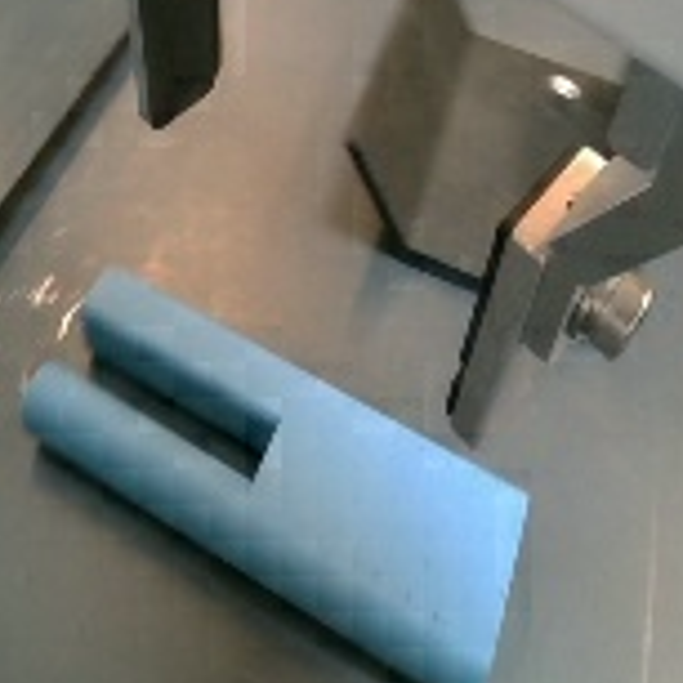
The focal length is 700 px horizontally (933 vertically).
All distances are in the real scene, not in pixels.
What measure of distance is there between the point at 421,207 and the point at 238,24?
0.422 feet

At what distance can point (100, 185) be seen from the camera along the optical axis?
0.283 m

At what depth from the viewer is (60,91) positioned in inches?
11.25

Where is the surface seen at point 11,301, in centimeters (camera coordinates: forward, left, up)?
(25.0, 12.3, 1.1)

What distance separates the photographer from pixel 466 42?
0.342 m

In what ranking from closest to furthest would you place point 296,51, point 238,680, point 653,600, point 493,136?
1. point 238,680
2. point 653,600
3. point 493,136
4. point 296,51

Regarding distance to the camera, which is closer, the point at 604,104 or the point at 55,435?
the point at 55,435

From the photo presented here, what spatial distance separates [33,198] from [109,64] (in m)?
0.071

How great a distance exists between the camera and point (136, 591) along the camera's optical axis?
0.671 feet

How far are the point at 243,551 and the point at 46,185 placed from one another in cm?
15.6

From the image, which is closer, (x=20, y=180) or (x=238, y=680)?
(x=238, y=680)

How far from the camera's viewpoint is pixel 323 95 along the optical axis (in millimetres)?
327

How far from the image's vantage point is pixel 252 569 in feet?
0.656

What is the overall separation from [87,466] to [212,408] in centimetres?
4.2

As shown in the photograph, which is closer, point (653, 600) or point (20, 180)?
point (653, 600)

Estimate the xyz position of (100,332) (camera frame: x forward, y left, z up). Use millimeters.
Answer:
(229, 81, 2)

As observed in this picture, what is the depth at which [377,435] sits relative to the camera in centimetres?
21.8

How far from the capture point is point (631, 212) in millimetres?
93

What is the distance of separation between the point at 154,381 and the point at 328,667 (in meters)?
0.090

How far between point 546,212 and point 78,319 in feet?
0.626

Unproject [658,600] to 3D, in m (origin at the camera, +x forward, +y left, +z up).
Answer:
(0.226, -0.098, -0.061)

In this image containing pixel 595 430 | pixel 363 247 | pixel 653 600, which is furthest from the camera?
pixel 363 247

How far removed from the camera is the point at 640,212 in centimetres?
9.2
